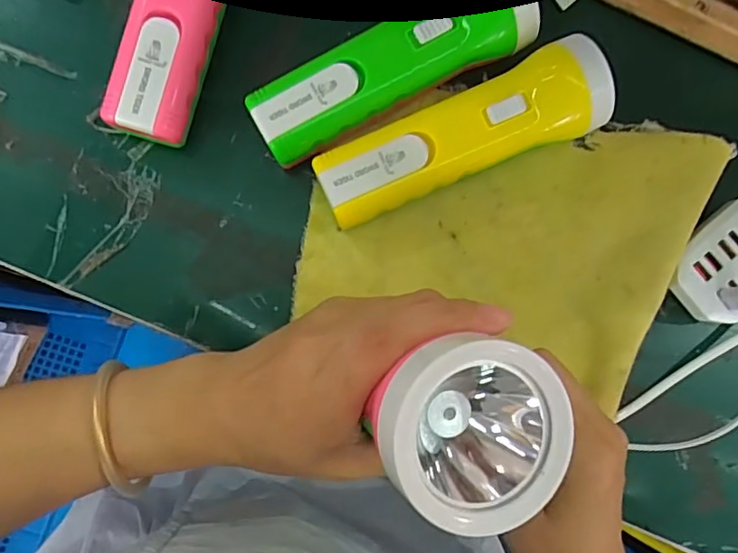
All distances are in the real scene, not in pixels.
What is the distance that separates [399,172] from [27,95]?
0.710 ft

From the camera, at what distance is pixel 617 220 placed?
1.037 ft

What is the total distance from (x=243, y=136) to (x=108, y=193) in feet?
0.269

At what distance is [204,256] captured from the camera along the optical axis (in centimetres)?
32.2

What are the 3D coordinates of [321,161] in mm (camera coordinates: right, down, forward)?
(-25, -62, 301)

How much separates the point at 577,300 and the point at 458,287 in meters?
0.068

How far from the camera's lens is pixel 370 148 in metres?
0.297

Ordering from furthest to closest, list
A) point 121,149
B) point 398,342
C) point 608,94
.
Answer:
point 121,149 > point 608,94 > point 398,342

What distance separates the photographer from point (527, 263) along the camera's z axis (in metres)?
0.327

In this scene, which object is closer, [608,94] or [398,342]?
[398,342]

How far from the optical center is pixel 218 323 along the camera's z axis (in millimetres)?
320

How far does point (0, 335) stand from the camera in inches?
33.53

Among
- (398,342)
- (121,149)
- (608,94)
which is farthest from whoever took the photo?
(121,149)

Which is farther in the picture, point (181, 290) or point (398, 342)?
point (181, 290)

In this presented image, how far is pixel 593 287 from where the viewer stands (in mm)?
317

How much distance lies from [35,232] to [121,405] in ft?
0.441

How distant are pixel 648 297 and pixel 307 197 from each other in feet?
0.656

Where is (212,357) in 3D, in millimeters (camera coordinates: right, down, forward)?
(-71, 37, 256)

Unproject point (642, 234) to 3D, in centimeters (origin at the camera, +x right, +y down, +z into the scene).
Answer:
(15.2, -2.3, 30.8)

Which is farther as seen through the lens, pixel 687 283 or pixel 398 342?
pixel 687 283

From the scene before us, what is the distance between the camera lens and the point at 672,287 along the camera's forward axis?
1.038 ft

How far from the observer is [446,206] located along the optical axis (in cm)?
32.9

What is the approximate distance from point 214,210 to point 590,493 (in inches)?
9.44
